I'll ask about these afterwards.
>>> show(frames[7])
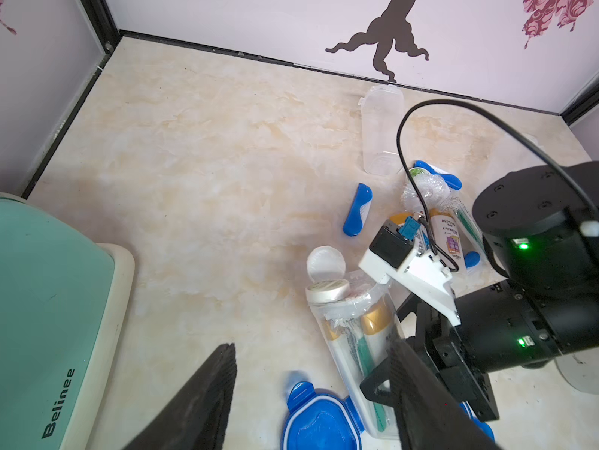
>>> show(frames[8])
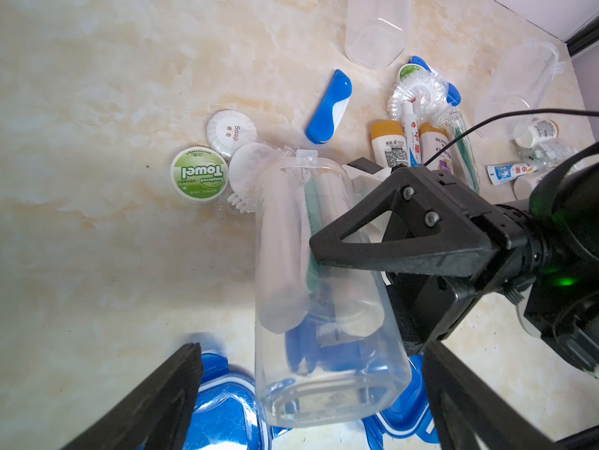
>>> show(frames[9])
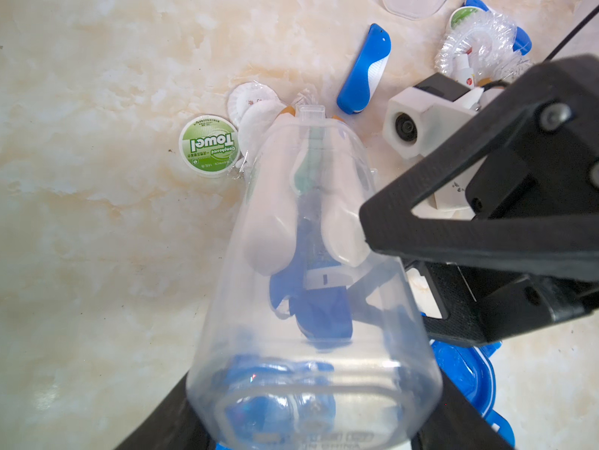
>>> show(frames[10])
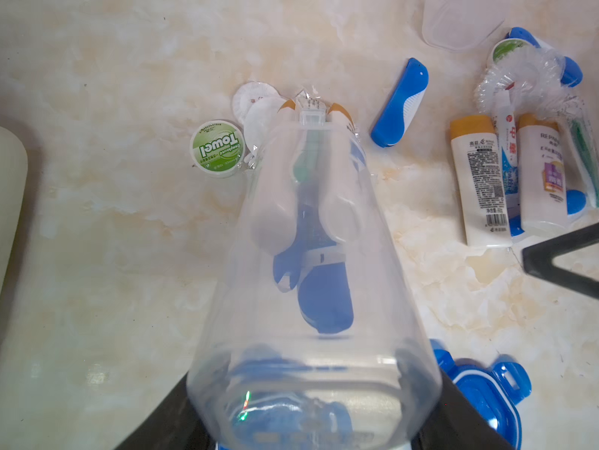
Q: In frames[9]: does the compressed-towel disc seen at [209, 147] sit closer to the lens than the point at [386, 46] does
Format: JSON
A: {"estimate": true}
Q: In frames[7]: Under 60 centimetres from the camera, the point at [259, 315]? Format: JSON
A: {"estimate": true}
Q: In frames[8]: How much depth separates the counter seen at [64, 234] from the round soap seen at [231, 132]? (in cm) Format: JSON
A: {"estimate_cm": 5.1}
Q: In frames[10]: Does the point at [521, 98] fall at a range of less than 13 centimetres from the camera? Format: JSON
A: {"estimate": false}
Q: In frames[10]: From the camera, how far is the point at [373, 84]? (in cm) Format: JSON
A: {"estimate_cm": 24.9}
